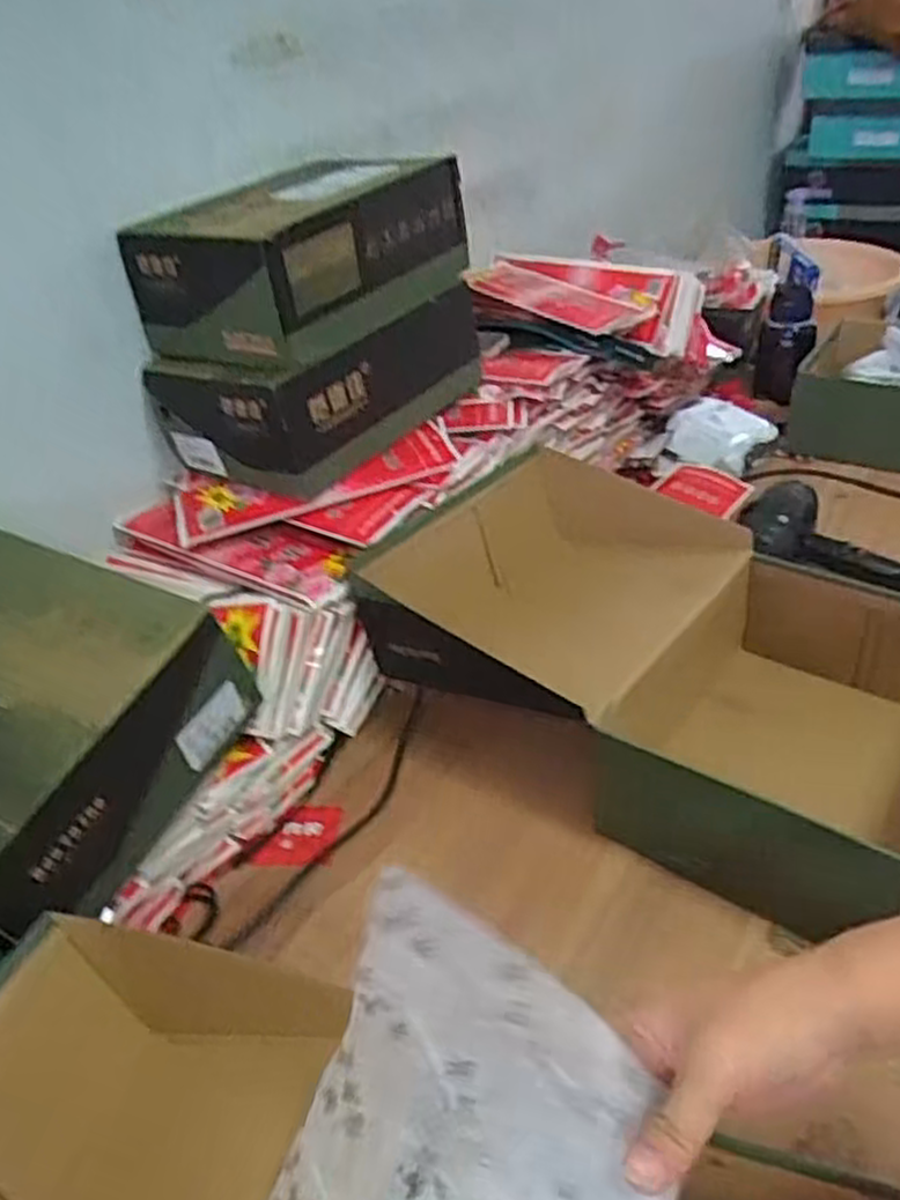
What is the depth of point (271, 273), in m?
0.88
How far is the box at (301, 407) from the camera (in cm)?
100.6
